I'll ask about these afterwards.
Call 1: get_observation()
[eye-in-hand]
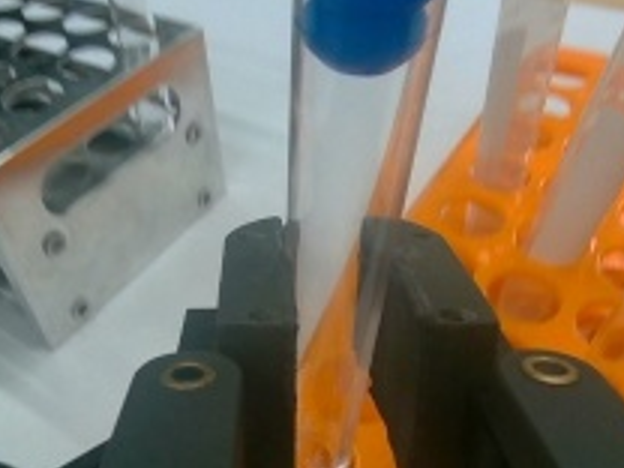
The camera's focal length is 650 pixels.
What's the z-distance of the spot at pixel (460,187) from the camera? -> 19.9 cm
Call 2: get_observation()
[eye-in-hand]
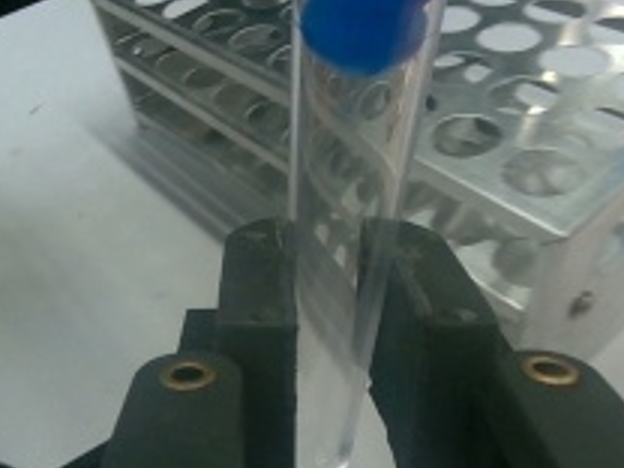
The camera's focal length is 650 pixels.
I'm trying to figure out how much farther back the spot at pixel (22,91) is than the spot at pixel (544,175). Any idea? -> 22.2 cm
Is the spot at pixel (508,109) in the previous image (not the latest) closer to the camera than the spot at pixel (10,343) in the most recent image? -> Yes
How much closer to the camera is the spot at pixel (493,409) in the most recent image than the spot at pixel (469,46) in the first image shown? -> 29.3 cm
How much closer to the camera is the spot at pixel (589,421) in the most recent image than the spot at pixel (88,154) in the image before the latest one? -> 15.2 cm
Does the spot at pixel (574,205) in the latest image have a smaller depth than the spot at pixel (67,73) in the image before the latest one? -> Yes
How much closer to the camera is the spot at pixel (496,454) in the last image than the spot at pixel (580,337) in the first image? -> 8.4 cm
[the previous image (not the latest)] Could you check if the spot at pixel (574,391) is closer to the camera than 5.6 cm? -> No
